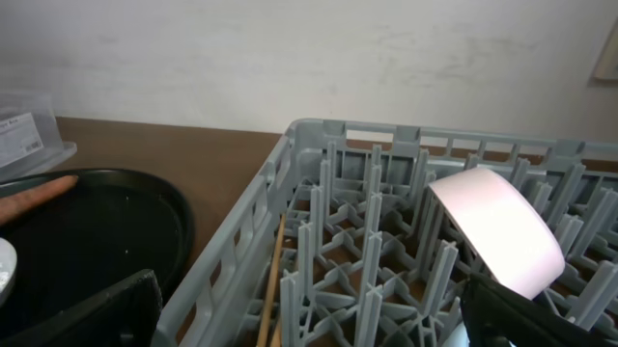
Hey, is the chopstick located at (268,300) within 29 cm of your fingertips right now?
yes
